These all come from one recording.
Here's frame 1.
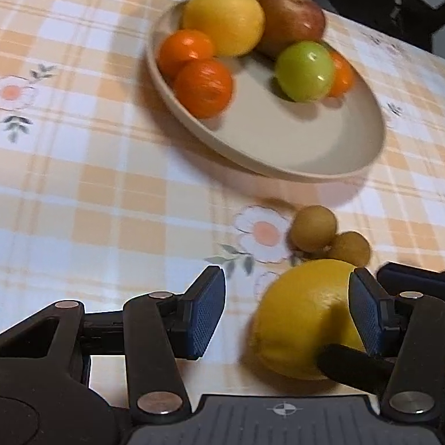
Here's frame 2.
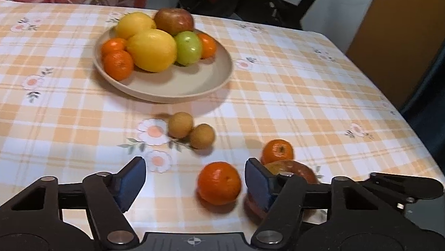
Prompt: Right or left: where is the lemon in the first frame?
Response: right

